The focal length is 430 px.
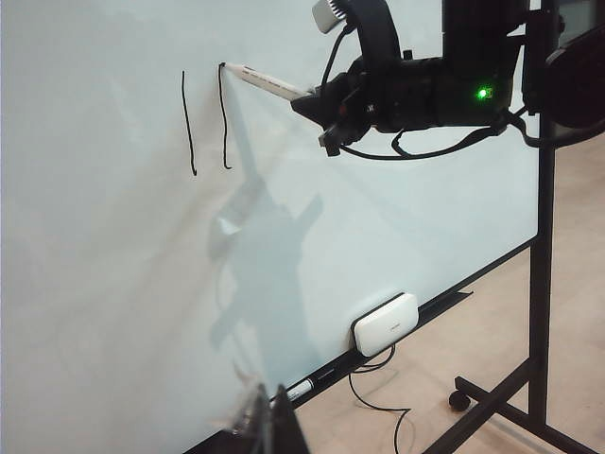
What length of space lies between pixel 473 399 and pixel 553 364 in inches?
14.30

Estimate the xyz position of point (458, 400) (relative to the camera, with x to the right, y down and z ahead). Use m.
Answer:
(0.474, 0.552, 1.381)

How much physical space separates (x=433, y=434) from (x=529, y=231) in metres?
0.748

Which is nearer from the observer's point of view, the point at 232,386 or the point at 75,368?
the point at 75,368

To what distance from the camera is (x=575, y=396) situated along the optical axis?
4.468 ft

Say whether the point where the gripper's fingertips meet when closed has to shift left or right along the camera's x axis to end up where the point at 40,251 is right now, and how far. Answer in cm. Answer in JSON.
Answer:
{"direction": "left", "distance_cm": 25.2}

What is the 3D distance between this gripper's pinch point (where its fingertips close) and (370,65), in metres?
0.322

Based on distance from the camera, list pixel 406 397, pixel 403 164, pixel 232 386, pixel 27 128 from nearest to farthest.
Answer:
pixel 27 128
pixel 232 386
pixel 403 164
pixel 406 397

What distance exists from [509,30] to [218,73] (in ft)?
0.989

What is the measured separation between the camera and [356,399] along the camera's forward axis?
151.8 cm

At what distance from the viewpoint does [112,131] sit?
431 millimetres

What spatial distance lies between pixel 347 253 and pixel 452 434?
56.1 centimetres

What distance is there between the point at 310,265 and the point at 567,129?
1.205 ft

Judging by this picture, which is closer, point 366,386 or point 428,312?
point 428,312

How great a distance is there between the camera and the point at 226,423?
1.908ft

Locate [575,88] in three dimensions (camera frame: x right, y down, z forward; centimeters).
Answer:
(17.9, -9.5, 29.2)

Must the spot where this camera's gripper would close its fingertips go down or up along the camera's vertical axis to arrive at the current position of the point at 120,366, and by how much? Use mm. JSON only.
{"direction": "down", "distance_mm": 117}

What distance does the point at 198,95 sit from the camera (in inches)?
18.53

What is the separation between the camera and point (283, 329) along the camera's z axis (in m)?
0.604

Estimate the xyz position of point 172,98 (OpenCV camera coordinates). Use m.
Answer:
(-0.146, -0.137, 0.457)

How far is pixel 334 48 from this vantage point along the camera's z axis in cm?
53.3

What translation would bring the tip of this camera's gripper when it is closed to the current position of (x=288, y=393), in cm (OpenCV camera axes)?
(-2.2, 20.0, 52.3)

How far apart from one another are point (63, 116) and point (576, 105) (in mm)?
428

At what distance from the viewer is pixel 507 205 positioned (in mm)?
860

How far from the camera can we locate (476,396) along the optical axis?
4.345ft

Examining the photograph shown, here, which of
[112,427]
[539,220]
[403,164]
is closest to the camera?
[112,427]

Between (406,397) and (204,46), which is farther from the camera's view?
(406,397)
